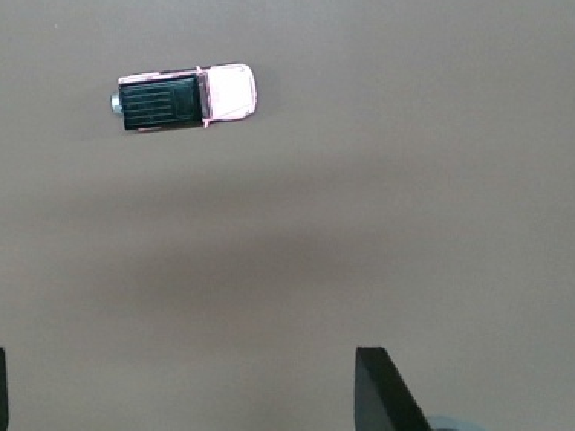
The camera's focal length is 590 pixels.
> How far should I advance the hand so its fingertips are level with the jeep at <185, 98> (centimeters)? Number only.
37.3
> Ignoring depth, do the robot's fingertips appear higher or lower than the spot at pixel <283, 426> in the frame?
higher
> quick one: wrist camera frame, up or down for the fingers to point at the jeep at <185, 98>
up
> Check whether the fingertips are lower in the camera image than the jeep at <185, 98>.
yes
